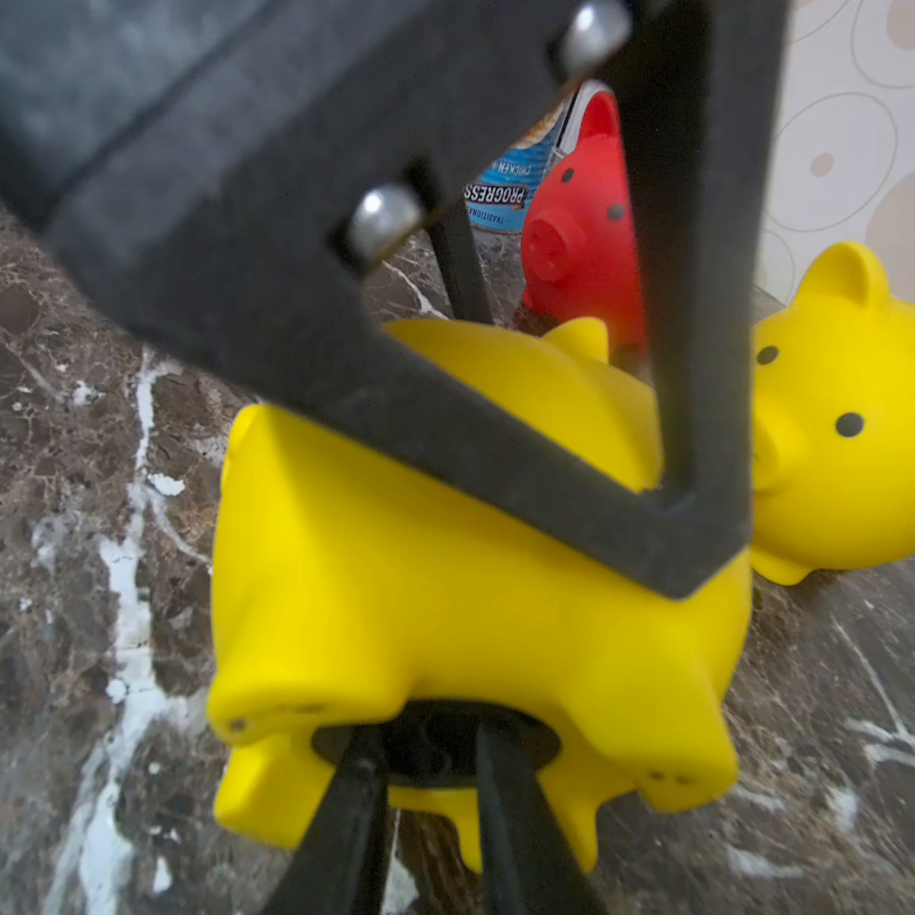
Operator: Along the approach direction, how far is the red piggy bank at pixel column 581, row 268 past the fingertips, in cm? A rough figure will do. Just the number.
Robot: 21
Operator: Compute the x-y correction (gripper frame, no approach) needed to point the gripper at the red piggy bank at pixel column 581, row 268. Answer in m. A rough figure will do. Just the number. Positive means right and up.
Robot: [+0.08, +0.05]
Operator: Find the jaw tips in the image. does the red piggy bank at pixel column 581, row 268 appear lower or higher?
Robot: higher
